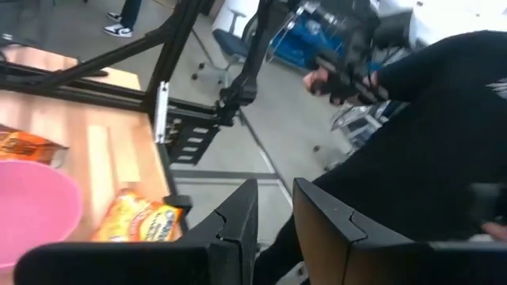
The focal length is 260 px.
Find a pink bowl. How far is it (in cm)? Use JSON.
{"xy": [41, 201], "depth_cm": 37.1}
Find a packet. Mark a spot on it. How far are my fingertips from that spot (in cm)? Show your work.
Where the fingertips would meet: pixel (278, 189), depth ~ 11.0 cm
Packet: pixel (139, 220), depth ~ 42.0 cm
Forward = object depth - fingertip depth = 42.0 - 11.0 = 31.0 cm
Right of the fingertips ~ -20.0 cm
Down from the fingertips ~ 10.5 cm
Distance = sqrt(forward**2 + right**2 + down**2) = sqrt(31.0**2 + (-20.0)**2 + 10.5**2) = 38.4 cm
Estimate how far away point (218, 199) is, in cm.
175.4
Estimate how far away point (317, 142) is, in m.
3.44
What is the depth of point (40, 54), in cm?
63.2
